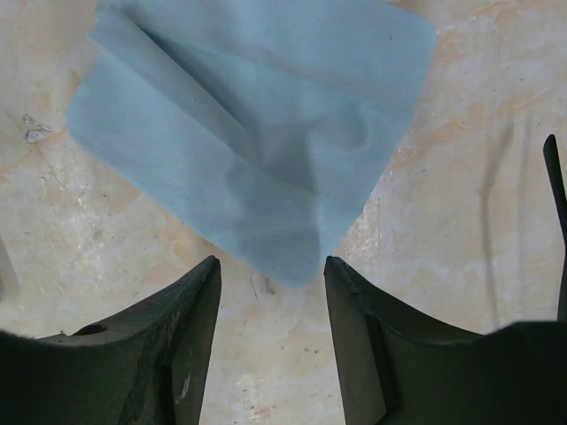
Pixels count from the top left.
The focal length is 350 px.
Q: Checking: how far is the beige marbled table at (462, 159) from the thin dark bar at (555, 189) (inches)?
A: Roughly 1.9 in.
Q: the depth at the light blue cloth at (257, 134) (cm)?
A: It's roughly 15.2 cm from the lens.
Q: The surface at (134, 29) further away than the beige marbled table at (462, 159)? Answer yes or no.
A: No.
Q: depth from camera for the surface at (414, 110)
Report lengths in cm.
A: Around 15.2 cm.
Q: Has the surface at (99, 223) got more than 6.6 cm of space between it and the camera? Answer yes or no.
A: Yes.
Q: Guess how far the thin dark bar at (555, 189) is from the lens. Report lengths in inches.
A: 6.4 in, roughly.
